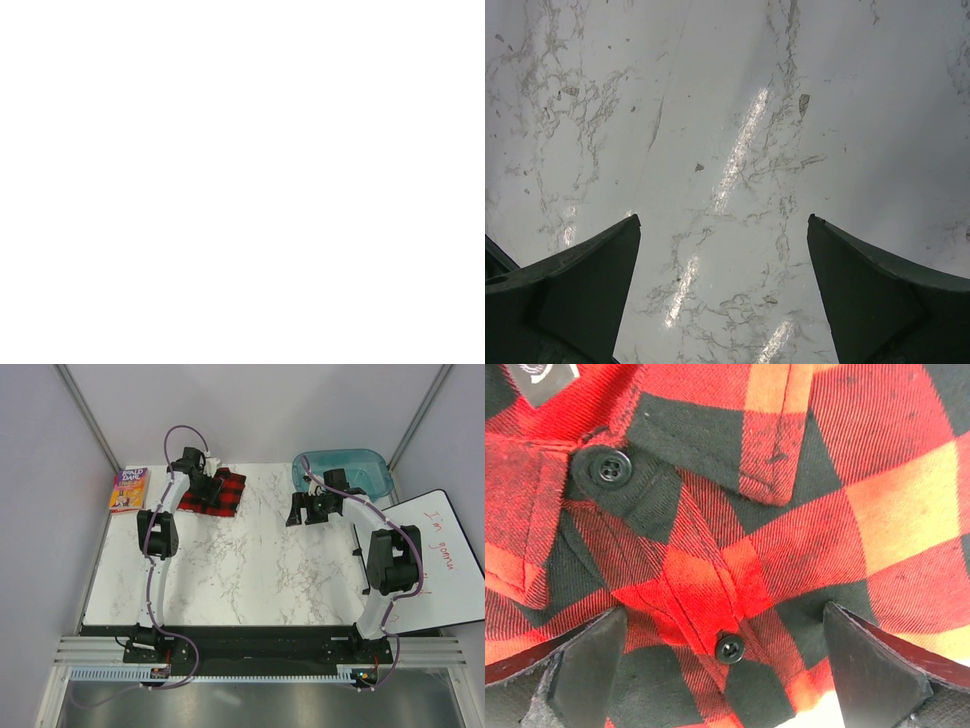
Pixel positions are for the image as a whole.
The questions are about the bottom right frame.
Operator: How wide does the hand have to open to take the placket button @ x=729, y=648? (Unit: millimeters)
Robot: 12 millimeters wide.
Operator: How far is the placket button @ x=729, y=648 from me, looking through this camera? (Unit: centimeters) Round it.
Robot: It's 15 centimeters away.
